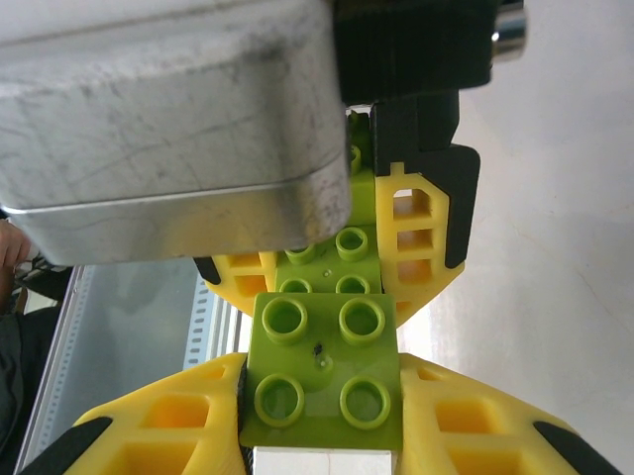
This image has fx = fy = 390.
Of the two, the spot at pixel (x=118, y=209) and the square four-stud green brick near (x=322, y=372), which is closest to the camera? the spot at pixel (x=118, y=209)
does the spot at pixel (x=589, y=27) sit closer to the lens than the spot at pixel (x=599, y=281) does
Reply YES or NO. NO
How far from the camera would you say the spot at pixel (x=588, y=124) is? ~23.1 centimetres
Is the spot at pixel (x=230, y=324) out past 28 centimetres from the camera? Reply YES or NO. YES
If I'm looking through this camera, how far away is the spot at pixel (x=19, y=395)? ~77.9 centimetres
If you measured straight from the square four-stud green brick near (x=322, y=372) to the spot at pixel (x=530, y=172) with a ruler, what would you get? ~22.5 centimetres
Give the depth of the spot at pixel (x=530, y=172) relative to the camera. ~24.5 centimetres
